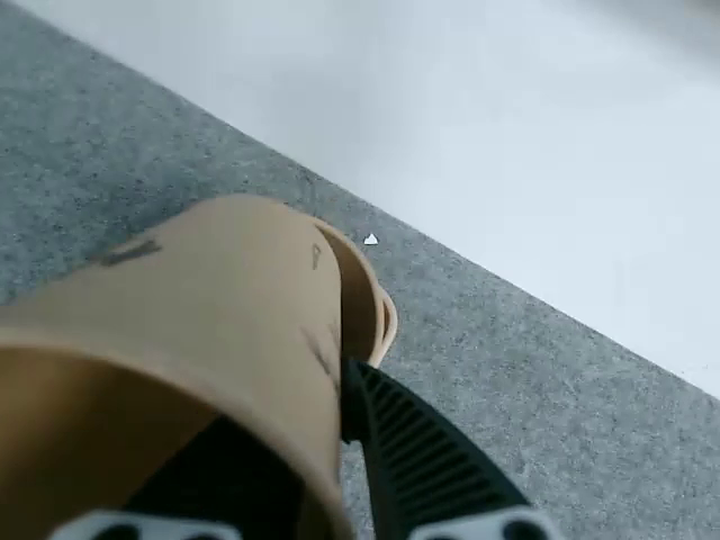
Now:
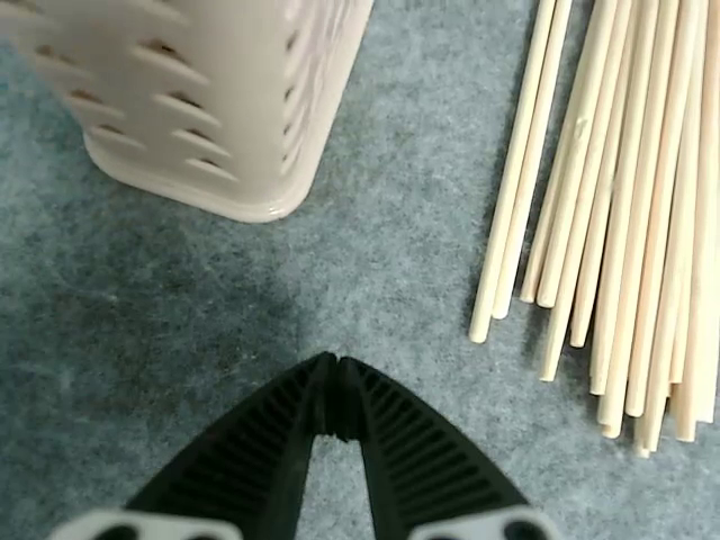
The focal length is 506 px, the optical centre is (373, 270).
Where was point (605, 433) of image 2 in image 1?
out of view
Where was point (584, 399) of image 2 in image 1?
out of view
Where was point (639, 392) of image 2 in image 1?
out of view
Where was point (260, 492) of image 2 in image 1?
on the gripper
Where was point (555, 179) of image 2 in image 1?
out of view
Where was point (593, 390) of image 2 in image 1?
out of view
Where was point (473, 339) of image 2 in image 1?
out of view
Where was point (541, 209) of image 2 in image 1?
out of view
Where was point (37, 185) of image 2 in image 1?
out of view
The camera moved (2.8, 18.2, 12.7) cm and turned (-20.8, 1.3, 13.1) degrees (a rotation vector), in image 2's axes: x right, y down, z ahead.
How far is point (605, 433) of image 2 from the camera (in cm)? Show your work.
In image 1: out of view, so can't triangulate
Estimated depth ~ 15.5 cm
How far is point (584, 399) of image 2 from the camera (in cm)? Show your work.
In image 1: out of view, so can't triangulate
Estimated depth ~ 16.2 cm
